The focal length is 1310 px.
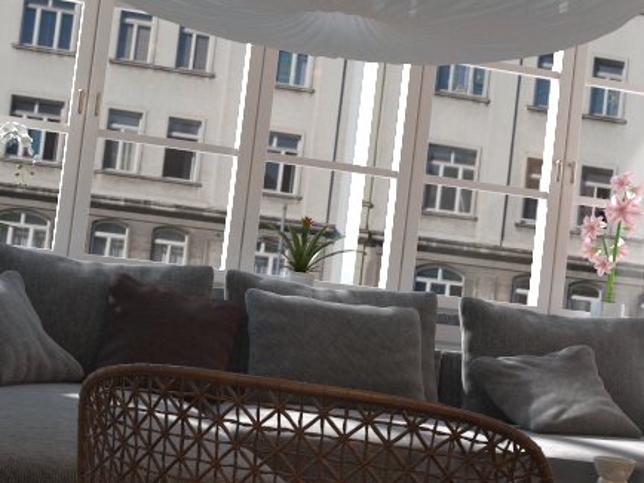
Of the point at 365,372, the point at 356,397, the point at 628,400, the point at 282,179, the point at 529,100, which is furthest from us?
the point at 282,179

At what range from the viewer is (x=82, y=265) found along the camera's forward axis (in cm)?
469

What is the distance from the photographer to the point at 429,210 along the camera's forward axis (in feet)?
183

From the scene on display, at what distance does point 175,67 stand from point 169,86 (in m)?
0.93

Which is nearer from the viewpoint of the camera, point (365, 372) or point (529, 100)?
point (365, 372)

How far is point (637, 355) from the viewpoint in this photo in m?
5.09

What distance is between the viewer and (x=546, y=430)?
4498 mm

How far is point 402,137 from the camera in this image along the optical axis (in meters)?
5.56

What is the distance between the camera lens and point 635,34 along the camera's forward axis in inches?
2147

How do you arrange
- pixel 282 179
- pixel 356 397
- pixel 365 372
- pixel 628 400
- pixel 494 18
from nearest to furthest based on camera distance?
1. pixel 356 397
2. pixel 494 18
3. pixel 365 372
4. pixel 628 400
5. pixel 282 179

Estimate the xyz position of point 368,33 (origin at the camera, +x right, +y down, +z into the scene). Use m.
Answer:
(0.11, -0.51, 3.20)

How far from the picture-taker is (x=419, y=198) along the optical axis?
5576 millimetres

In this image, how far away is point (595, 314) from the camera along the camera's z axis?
558cm

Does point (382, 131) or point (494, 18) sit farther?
point (382, 131)

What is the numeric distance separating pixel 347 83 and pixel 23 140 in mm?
54526

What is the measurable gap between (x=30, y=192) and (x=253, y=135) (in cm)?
5674

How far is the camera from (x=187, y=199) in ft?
196

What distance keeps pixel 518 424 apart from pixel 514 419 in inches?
1.1

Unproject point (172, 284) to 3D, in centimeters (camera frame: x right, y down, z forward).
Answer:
(-53, 15, 471)

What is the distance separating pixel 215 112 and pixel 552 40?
57438 millimetres

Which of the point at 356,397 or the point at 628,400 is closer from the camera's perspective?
the point at 356,397

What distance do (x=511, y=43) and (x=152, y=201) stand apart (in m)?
57.6

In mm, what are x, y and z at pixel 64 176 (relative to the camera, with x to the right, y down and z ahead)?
(-1022, -260, 5235)
